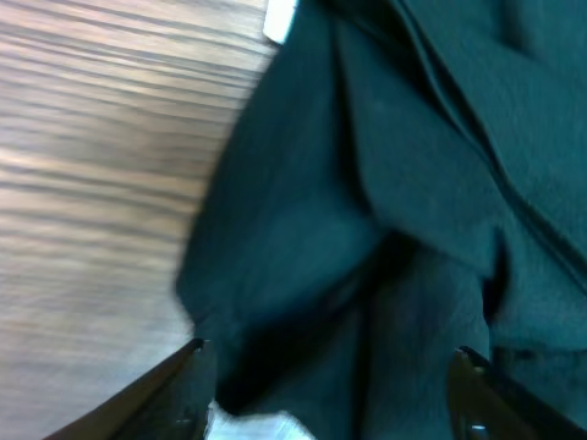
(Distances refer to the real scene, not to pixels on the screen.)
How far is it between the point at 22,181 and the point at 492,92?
6.46 inches

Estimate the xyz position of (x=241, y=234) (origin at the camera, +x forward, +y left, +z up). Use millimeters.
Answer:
(142, 18, -5)

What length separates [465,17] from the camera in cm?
13.8

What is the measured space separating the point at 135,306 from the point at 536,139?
0.518 ft

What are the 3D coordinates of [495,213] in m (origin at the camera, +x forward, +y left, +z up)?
(0.135, -0.072, 0.002)

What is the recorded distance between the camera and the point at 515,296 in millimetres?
134

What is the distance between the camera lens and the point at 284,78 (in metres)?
0.141

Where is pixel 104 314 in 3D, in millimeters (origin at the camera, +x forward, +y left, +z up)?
(147, 66, -34)

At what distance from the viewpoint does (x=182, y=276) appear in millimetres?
146

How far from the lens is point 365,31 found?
13.9cm

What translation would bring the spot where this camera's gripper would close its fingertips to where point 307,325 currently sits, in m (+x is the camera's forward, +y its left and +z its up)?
(0.052, 0.003, -0.005)

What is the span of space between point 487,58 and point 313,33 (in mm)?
63

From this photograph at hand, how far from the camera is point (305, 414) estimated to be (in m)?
0.142

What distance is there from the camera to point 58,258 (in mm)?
144

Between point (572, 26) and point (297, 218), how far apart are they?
5.02 inches

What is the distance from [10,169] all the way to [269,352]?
107 millimetres

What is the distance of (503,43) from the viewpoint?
0.456 ft

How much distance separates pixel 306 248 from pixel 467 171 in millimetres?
64

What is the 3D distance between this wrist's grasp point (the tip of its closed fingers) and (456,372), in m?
0.029

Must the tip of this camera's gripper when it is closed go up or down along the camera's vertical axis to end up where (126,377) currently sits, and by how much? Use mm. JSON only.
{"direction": "down", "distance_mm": 23}

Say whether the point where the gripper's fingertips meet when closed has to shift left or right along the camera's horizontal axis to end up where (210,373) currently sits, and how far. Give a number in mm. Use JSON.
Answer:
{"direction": "left", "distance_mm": 28}

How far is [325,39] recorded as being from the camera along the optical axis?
140mm
